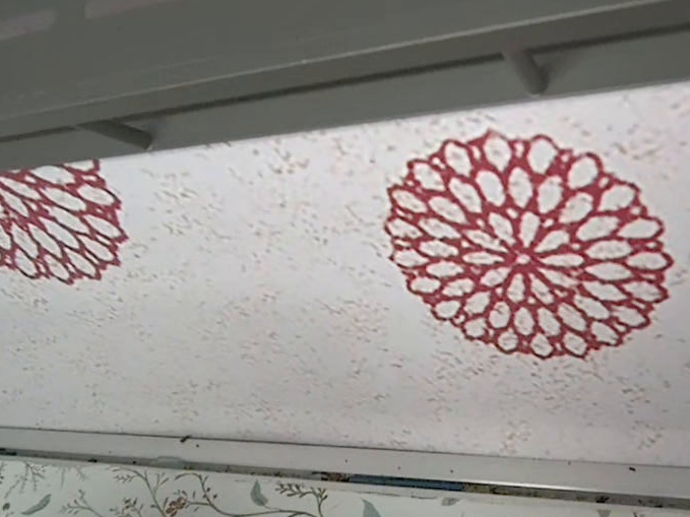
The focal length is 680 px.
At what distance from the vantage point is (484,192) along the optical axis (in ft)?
1.208

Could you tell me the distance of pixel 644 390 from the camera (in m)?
0.423

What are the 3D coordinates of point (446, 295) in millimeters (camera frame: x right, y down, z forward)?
(69, 22, 436)

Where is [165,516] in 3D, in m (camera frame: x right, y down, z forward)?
(-0.140, 0.199, 0.607)

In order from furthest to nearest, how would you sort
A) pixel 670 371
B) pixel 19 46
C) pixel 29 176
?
pixel 29 176 → pixel 670 371 → pixel 19 46

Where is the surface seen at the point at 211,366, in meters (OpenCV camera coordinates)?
(-0.102, 0.083, 0.598)

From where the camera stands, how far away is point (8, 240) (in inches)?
22.57

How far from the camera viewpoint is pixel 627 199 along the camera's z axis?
1.088 feet

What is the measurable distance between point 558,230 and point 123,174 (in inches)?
10.95

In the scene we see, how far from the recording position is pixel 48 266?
581 mm

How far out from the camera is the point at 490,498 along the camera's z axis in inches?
18.77

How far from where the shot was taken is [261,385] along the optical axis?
59.1cm

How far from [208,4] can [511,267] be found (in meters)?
0.219

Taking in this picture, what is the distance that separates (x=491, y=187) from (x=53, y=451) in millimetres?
579

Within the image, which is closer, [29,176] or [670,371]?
[670,371]

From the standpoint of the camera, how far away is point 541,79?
186 mm

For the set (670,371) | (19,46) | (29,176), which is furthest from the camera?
(29,176)

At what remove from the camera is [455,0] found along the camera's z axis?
20.9 cm

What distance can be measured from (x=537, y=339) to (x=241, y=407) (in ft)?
0.973

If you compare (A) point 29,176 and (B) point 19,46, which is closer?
(B) point 19,46

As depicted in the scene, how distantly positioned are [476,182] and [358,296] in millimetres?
135

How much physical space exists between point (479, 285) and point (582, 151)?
0.391 feet

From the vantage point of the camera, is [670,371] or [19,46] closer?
[19,46]
